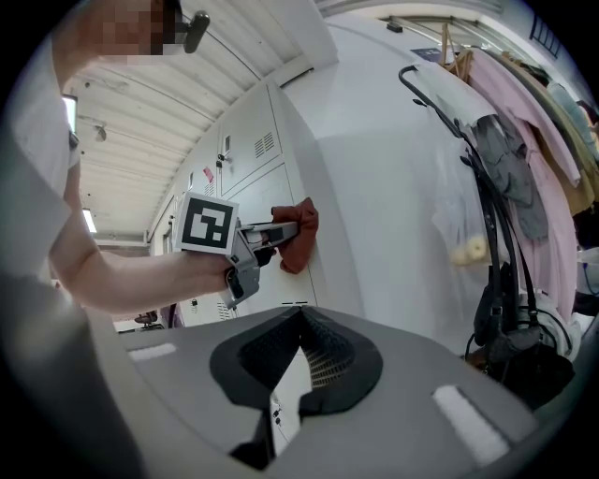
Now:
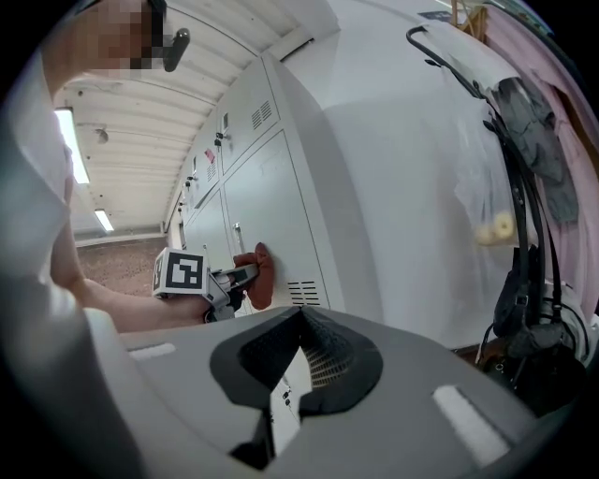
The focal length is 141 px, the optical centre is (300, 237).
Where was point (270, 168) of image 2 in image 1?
[271, 197]
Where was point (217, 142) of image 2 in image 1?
[218, 164]
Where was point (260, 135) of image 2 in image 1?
[262, 164]
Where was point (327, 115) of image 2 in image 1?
[320, 145]
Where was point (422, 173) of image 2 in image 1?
[403, 202]
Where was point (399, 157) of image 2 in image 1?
[383, 187]
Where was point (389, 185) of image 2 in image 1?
[373, 212]
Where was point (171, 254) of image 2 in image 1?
moved
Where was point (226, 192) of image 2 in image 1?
hidden
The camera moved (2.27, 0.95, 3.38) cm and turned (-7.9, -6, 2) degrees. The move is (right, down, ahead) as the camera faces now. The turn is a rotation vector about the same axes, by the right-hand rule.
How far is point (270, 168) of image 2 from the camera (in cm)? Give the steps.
Same point in image 1: (271, 197)
Lens distortion: small
With the camera's turn undone = (271, 197) rotated by (7.9, 6, -2) degrees = (283, 177)
Shift in x = 283 - 270 = 13 px
Pixels from centre = 283 - 300 = -17 px
Depth = (focal length * move right - pixels from centre * move ahead) / shift = (141 * 2.27 - (-17) * 3.38) / 13 = (320.07 - (-57.46)) / 13 = 377.53 / 13 = 29.0 cm
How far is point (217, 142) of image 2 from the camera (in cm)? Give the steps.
Same point in image 1: (218, 164)
Lens distortion: too large to triangulate
Depth by eye ≈ 36.6 cm
